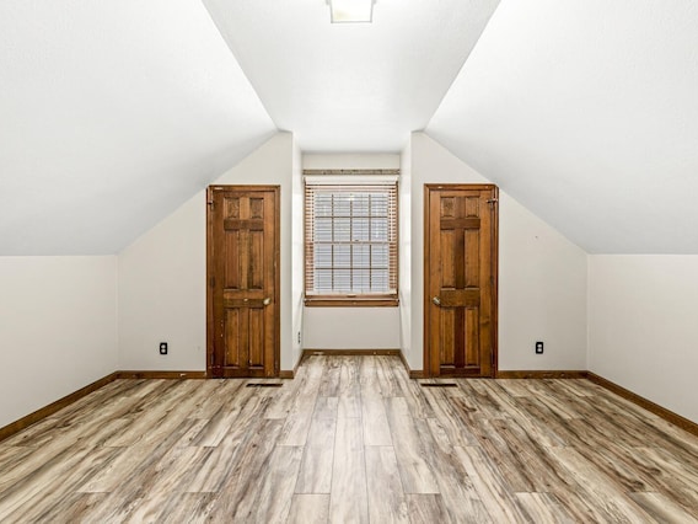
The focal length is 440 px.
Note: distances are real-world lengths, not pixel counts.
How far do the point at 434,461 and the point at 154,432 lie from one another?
6.41 ft

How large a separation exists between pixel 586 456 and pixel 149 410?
3.20 metres

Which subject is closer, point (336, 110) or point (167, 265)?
point (336, 110)

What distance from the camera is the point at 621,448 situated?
112 inches

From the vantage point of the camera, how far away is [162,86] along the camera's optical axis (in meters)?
2.56

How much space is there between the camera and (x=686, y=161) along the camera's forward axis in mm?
2210

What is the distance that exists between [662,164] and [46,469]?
12.6 ft

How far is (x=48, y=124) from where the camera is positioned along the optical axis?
213 cm

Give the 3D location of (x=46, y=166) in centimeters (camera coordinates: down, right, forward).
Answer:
(-51, -162, 238)

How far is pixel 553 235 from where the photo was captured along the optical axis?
4.49 meters

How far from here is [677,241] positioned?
10.1 ft

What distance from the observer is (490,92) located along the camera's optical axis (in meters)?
3.03

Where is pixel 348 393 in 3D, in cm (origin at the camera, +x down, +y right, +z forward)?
(118, -1, 402)

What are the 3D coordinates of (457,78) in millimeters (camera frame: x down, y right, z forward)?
(-1300, 770, 3140)

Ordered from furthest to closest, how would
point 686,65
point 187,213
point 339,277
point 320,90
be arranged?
point 339,277 > point 187,213 > point 320,90 > point 686,65

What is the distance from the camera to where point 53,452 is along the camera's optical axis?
2820mm

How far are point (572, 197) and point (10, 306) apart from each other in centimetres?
426

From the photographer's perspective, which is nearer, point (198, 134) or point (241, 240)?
point (198, 134)

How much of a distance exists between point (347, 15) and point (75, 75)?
1.31m

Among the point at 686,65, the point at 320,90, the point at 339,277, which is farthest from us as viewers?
the point at 339,277

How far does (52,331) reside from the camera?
3.58 m

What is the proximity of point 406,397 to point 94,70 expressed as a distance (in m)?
3.23

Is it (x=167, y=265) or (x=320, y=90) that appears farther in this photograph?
(x=167, y=265)
